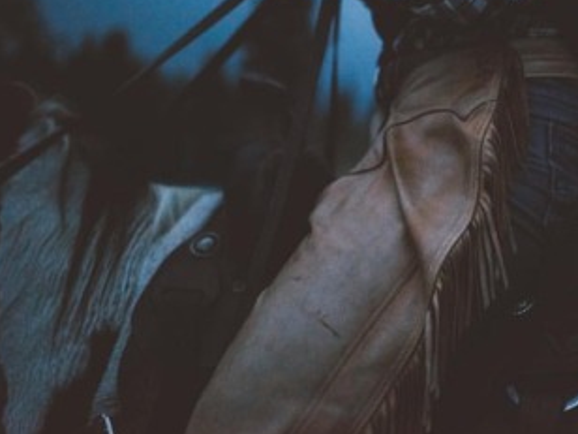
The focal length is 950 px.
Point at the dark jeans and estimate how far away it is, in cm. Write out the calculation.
Location: (554, 175)
Edge pixels: (526, 295), (571, 79)
Apparent size = sqrt((571 - 526)^2 + (295 - 79)^2) = 221 px
Actual size ≈ 29.1 cm
Depth = focal length * actual size / apparent size = 950 * 29.1 / 221 = 125.1 cm
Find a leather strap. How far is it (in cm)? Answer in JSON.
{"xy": [177, 46], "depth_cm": 143.0}
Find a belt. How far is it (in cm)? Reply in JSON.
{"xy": [548, 59], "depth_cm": 129.9}
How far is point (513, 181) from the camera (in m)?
1.24
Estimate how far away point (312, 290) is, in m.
1.15
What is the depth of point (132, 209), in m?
1.46
